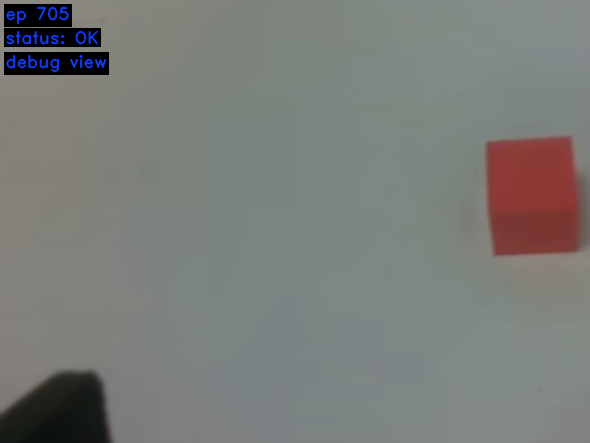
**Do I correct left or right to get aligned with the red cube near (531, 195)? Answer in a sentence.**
I'm going with right.

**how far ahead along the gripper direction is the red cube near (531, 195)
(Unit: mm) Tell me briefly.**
213 millimeters from the fingertips.

